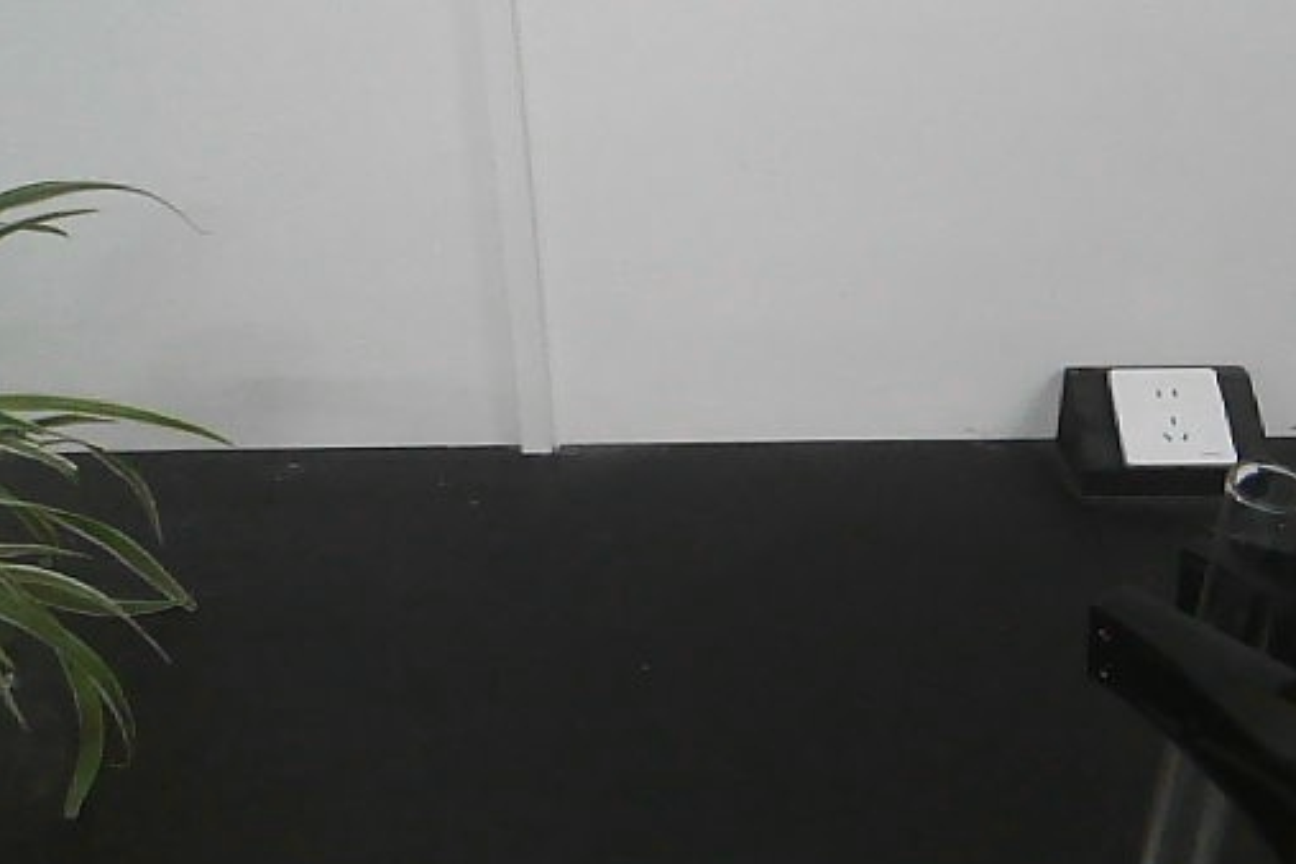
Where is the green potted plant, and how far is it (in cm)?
(47, 576), 65.5 cm
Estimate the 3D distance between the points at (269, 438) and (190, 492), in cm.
7.6
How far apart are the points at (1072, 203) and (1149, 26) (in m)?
0.139
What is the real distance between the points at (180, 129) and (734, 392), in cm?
46.9
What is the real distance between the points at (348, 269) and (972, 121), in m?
0.496
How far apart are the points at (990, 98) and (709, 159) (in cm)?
21.5
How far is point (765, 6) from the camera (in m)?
0.907
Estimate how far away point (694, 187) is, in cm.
96.3
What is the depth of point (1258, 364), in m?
1.039
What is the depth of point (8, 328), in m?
0.999
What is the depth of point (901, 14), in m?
0.907
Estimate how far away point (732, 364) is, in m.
1.027
